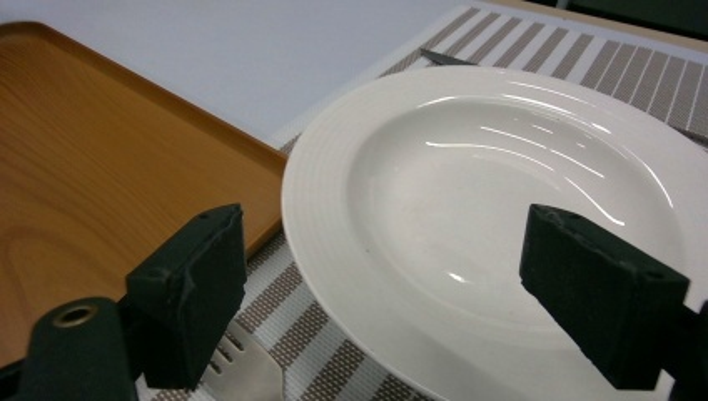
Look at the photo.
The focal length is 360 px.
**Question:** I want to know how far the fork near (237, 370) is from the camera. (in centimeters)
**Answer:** 14.7 cm

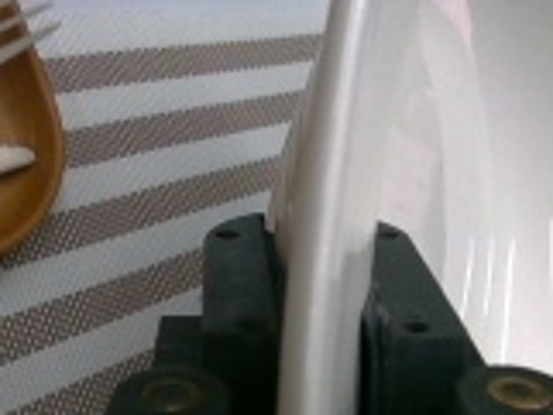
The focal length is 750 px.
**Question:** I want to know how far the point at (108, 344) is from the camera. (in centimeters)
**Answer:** 20.3 cm

